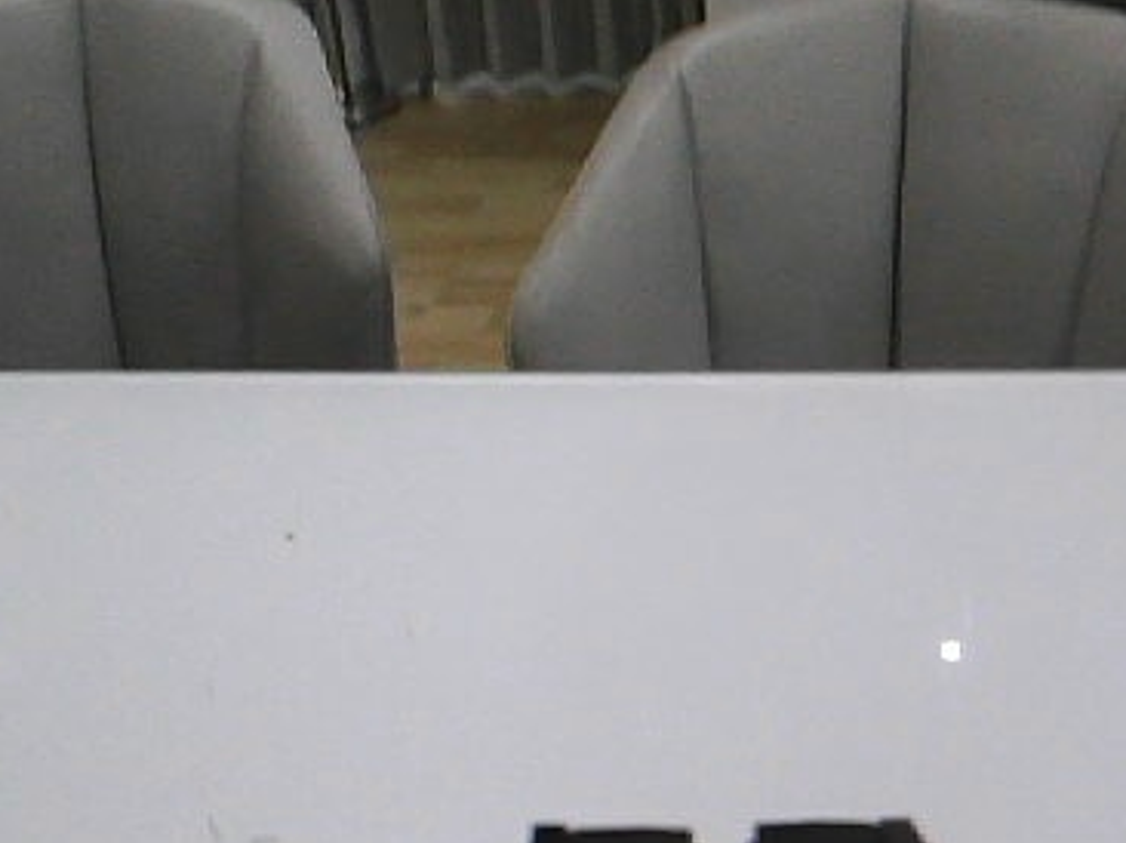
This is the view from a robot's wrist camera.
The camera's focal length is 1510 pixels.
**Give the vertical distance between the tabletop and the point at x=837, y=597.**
about 0.0 cm

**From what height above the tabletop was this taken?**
about 39.4 cm

